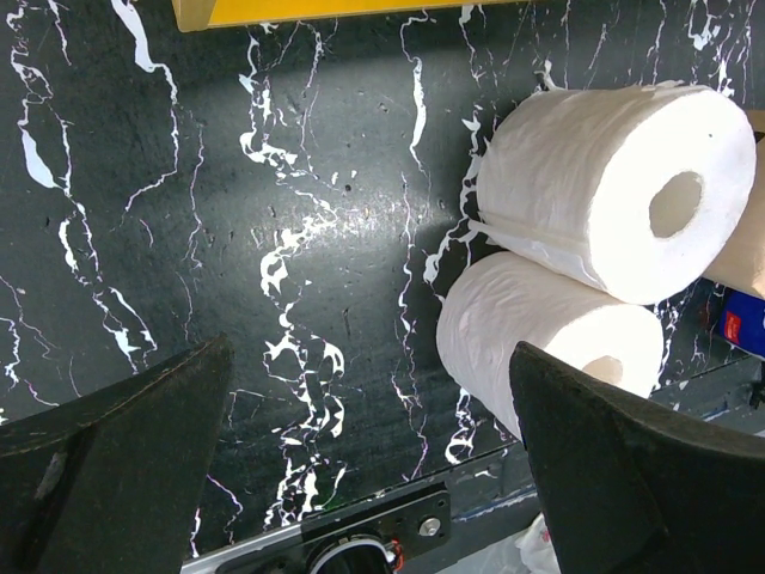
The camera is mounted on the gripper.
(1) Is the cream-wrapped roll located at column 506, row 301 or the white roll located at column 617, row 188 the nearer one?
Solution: The white roll
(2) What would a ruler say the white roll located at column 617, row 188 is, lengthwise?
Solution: 14.1 centimetres
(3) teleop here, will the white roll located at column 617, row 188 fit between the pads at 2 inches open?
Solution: No
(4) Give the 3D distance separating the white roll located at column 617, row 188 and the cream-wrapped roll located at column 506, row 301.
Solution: 9.3 centimetres
